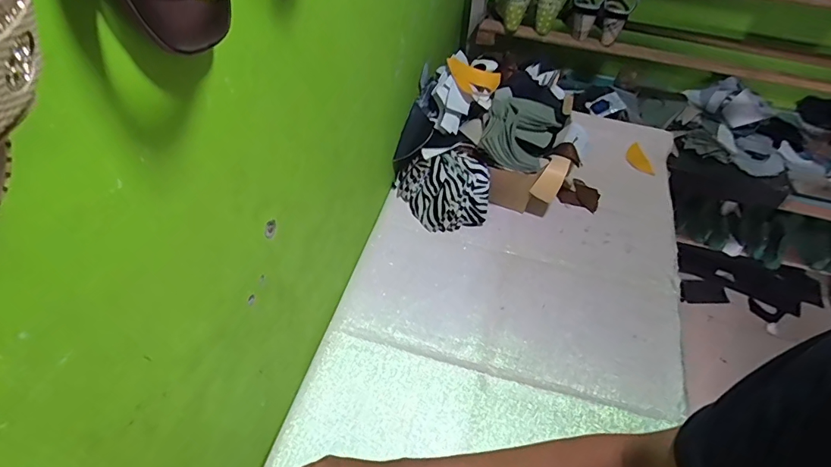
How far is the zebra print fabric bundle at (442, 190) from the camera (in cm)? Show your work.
Endpoints: (394, 186), (490, 186)
True size ~ 19.8 cm
Apparent size = 490 - 394 = 96 px
Focal length ~ 460 px
Distance from the camera = focal length * true size / apparent size = 460 * 19.8 / 96 = 94.9 cm
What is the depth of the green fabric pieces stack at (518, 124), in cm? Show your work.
Endpoints: (484, 116), (561, 136)
True size ~ 16.4 cm
Apparent size = sqrt((561 - 484)**2 + (136 - 116)**2) = 80 px
Distance from the camera = focal length * true size / apparent size = 460 * 16.4 / 80 = 94.3 cm
